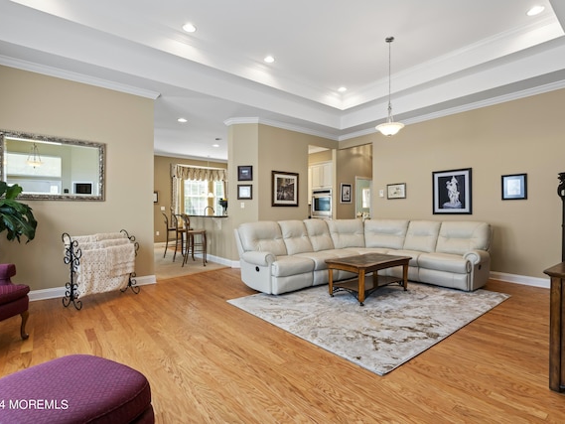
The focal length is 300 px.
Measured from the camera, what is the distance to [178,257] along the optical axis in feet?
23.3

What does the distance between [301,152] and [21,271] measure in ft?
16.5

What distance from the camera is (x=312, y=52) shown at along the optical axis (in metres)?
4.39

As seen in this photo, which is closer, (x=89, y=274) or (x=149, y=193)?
(x=89, y=274)

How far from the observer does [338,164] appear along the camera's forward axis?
299 inches

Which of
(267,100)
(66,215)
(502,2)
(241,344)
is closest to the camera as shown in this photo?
(241,344)

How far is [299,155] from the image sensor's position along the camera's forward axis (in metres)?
6.59

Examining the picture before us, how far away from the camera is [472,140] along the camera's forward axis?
5.08 metres

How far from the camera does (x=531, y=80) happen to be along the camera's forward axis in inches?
163

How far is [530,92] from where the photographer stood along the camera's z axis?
14.6 feet

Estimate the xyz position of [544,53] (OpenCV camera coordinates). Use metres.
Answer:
(3.44, -2.09, 3.94)

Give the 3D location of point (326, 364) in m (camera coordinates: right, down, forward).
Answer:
(0.33, 1.14, 2.25)

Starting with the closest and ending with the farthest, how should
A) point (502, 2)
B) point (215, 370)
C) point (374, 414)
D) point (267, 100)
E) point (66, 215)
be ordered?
point (374, 414), point (215, 370), point (502, 2), point (66, 215), point (267, 100)

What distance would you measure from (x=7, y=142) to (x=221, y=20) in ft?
9.55

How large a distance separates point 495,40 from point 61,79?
5.73 metres

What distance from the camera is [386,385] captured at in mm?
1979

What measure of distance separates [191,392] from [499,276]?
4.95m

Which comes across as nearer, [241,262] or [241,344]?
[241,344]

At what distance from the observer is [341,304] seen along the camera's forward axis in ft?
11.7

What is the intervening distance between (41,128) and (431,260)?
544 cm

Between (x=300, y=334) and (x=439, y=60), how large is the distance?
4.49m

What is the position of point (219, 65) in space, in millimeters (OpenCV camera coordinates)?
(-912, -2145, 4444)

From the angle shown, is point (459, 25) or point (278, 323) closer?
point (278, 323)
